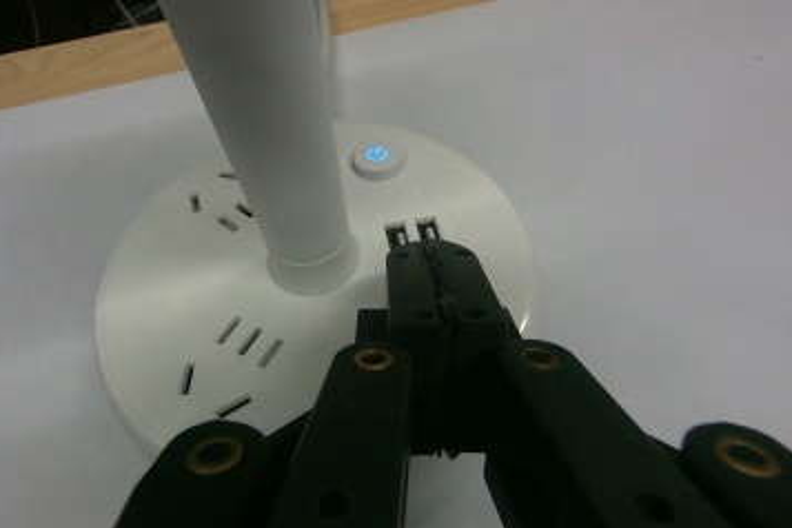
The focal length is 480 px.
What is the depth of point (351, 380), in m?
0.07
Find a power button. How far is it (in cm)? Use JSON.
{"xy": [380, 158], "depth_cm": 14.5}
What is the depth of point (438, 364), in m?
0.08
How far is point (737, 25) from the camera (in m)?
0.23
